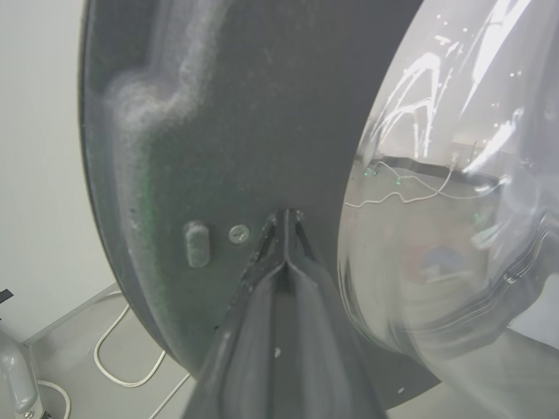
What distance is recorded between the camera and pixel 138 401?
0.670 metres

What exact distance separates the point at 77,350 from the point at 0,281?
297 mm

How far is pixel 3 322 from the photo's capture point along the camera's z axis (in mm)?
661

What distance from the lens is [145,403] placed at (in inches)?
26.14

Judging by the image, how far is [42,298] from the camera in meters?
0.724

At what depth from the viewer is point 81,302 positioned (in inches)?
32.31

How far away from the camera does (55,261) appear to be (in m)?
0.721

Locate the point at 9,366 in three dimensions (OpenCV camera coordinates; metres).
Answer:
(-0.606, 0.354, 0.637)

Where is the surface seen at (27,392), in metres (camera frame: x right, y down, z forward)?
(-0.543, 0.395, 0.612)

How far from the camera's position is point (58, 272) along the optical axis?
0.737m

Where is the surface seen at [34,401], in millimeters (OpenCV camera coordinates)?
(-525, 412, 607)

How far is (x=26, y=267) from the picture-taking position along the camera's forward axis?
670 millimetres

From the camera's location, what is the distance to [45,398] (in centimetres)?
67.8
